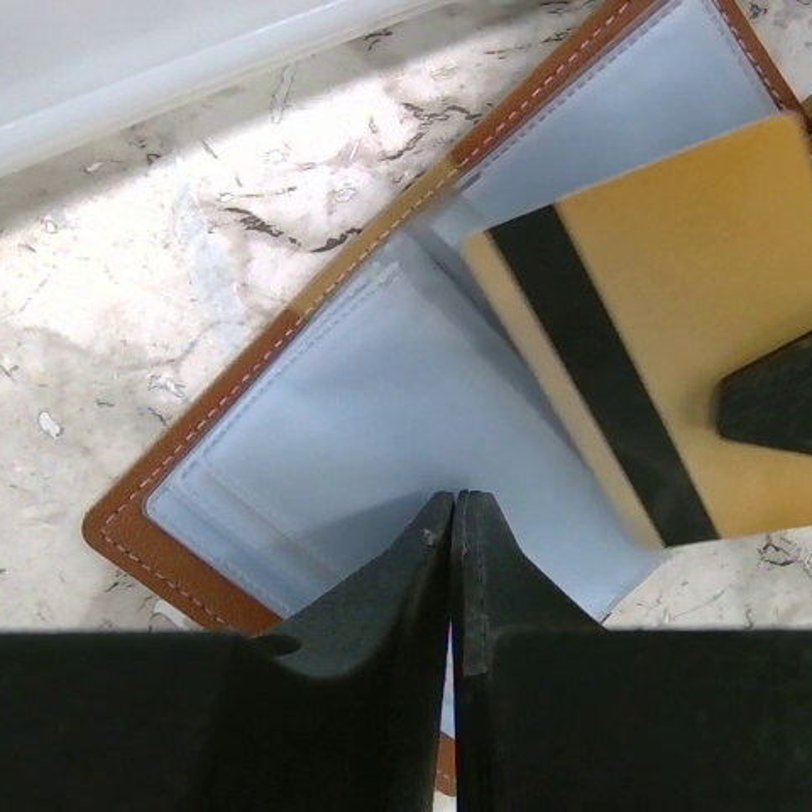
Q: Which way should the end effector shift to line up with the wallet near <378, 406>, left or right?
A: With respect to the fingers, the wallet near <378, 406> is located on the left.
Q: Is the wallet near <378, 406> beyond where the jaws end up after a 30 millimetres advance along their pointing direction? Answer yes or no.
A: No
